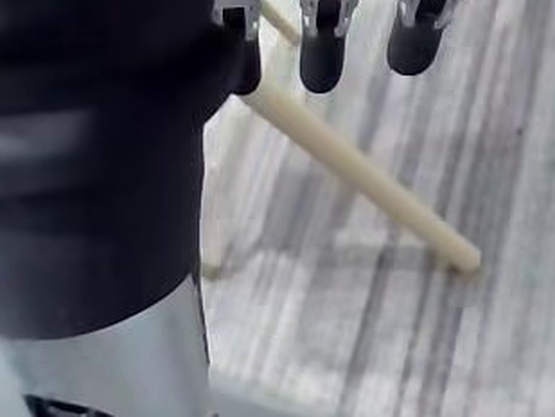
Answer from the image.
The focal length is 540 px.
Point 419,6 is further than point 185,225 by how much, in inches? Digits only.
3.2

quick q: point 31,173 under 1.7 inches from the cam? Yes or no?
no

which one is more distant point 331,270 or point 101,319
point 331,270

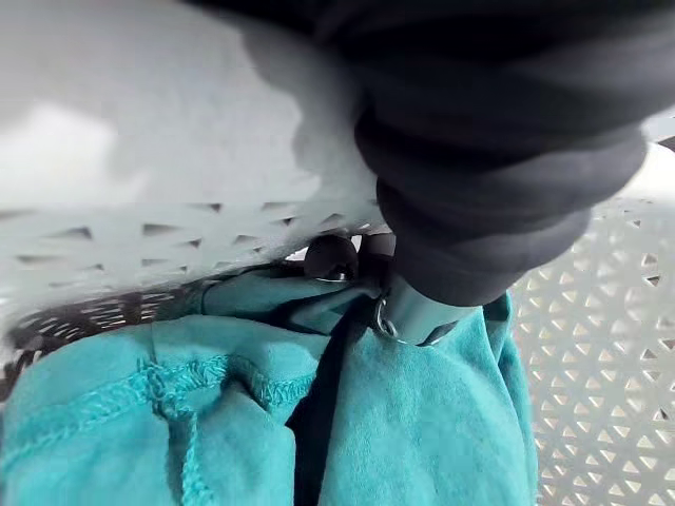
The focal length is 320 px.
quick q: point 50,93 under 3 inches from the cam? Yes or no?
yes

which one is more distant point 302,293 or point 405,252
point 302,293

